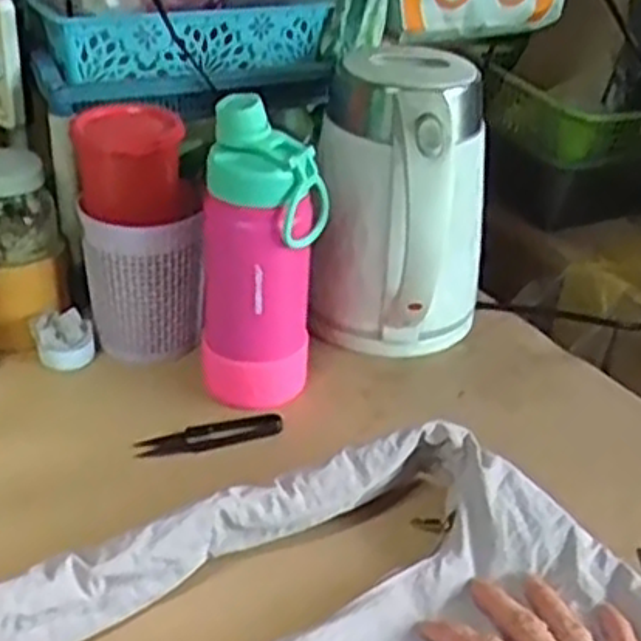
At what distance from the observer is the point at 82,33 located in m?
0.70

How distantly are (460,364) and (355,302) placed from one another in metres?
0.10

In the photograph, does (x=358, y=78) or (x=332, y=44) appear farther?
(x=332, y=44)

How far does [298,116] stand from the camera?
92.4 cm

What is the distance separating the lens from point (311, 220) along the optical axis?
0.64 m

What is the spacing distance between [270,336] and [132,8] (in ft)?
0.88

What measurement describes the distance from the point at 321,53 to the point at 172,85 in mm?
144

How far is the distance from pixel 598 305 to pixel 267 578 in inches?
19.45

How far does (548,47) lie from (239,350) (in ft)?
2.09

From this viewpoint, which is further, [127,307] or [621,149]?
[621,149]

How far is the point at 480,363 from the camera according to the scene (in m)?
0.76

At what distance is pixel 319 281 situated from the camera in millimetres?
756

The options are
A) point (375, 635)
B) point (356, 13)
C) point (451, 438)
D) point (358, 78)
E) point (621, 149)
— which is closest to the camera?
point (375, 635)

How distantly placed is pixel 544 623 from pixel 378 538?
11.8 centimetres

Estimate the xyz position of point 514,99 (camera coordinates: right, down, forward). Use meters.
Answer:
(0.208, -0.236, 1.001)

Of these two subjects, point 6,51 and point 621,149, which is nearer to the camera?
point 6,51

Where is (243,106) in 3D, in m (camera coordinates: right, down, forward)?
(-0.049, -0.137, 0.606)

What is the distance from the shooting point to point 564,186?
3.166 ft

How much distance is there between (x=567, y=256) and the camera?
3.237 feet

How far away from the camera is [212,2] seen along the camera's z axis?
752 mm

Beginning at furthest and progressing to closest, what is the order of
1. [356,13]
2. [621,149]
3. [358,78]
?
[621,149] → [356,13] → [358,78]

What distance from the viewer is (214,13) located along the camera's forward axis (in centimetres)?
73.9

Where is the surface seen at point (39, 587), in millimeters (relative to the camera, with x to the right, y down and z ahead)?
(-140, 133, 471)
